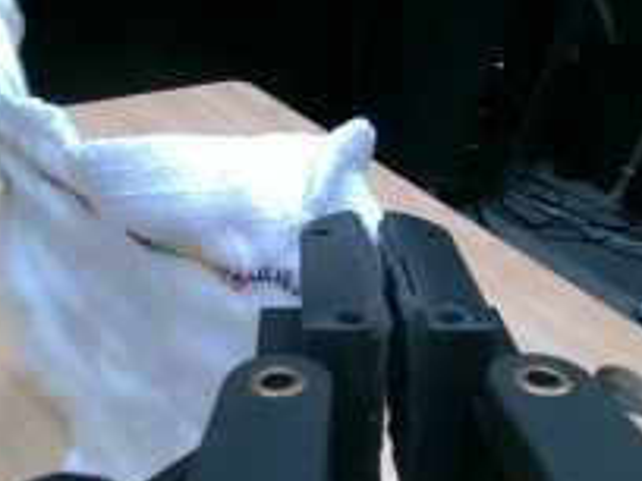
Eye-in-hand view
**Question:** Tell me how far into the scene the spot at [467, 99] sits, measured from the camera. Answer in a sentence.
**Answer:** The depth of the spot at [467, 99] is 1.71 meters.

**Question:** Quick one: depth of the spot at [520, 196]? Answer in a sentence.
**Answer:** Looking through the camera, the spot at [520, 196] is about 2.19 meters away.

**Question:** Order the spot at [291, 400] and the spot at [634, 221] by distance to the camera: which is closest? Answer in a sentence.
**Answer:** The nearer to the camera, of the spot at [291, 400] and the spot at [634, 221], is the spot at [291, 400].

**Question:** What's the distance from my viewpoint to the spot at [508, 227]? Answer in a sentence.
**Answer:** From the lens, the spot at [508, 227] is about 2.02 meters away.

**Question:** please estimate depth for the spot at [291, 416]
Answer in a sentence.
**Answer:** The spot at [291, 416] appears at a camera distance of 0.06 meters.

**Question:** How far back from the lens is the spot at [605, 23]? Answer in a sentence.
**Answer:** From where the picture was taken, the spot at [605, 23] is about 1.87 meters away.

**Question:** Judging from the image, how far is the spot at [291, 416] from the spot at [605, 23]? Answer in a sentence.
**Answer:** The direct distance between the spot at [291, 416] and the spot at [605, 23] works out to 2.07 meters.

